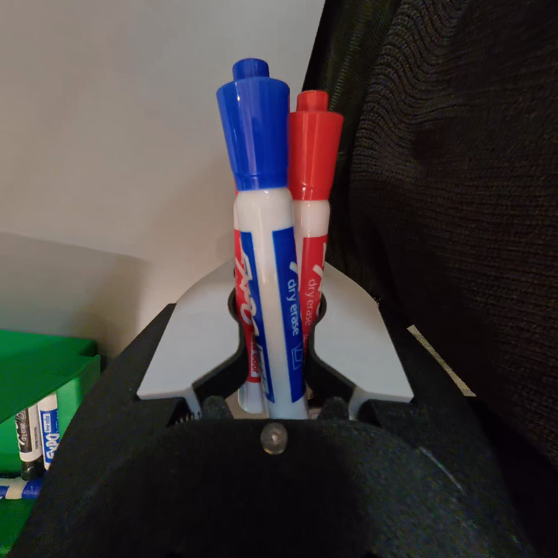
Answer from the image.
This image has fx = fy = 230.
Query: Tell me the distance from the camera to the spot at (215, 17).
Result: Maybe 148 millimetres.
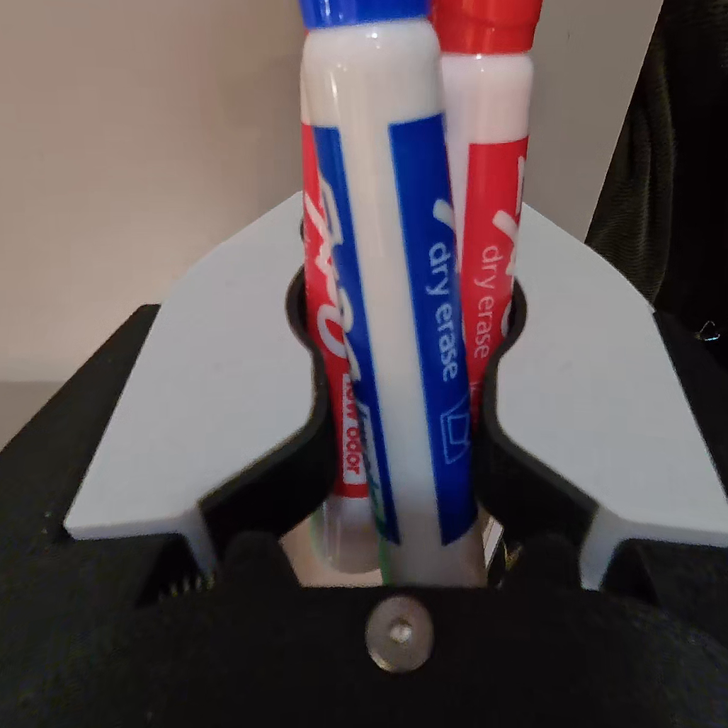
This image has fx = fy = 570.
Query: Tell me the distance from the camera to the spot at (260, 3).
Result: Maybe 152 millimetres.
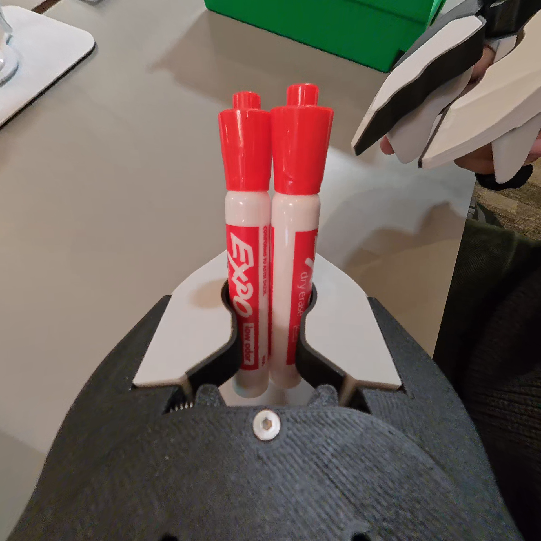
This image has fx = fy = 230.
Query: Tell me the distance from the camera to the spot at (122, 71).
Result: Maybe 274 millimetres.
